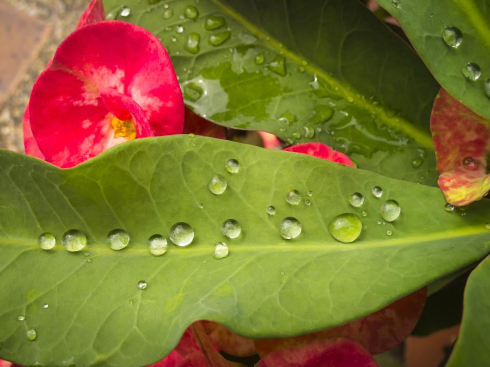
I'm wondering whether the red bract @ column 103, row 94 is less wide than 7 cm.
1) Yes
2) No
Answer: 1)
Depth of the red bract @ column 103, row 94 from the viewer?
1) 13.1 cm
2) 6.5 cm
3) 3.3 cm
4) 26.3 cm
Answer: 1)
Could you work out the distance between the red bract @ column 103, row 94 and the small water bead @ column 345, row 228?
1) 4.7 cm
2) 20.1 cm
3) 7.7 cm
4) 12.4 cm
Answer: 1)
i need the depth for the small water bead @ column 345, row 228
1) 26.7 cm
2) 6.0 cm
3) 12.7 cm
Answer: 3)
